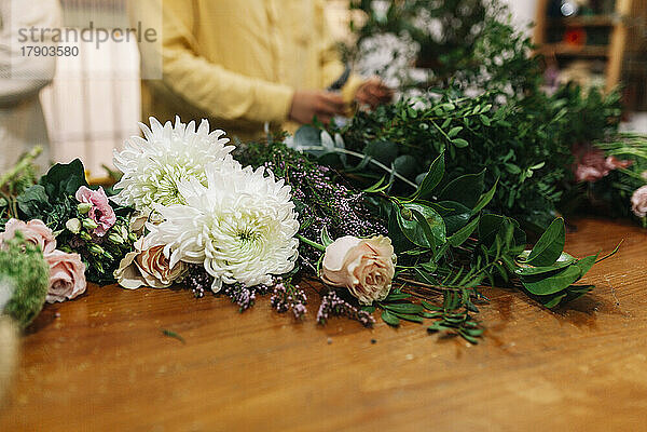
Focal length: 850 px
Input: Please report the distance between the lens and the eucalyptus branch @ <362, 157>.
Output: 34.4in
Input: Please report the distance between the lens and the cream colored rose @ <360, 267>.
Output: 27.6in
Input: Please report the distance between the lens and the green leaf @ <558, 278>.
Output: 29.0in
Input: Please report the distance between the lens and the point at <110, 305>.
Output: 28.5in
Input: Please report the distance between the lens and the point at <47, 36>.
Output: 40.5in
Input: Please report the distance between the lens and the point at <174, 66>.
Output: 50.2in
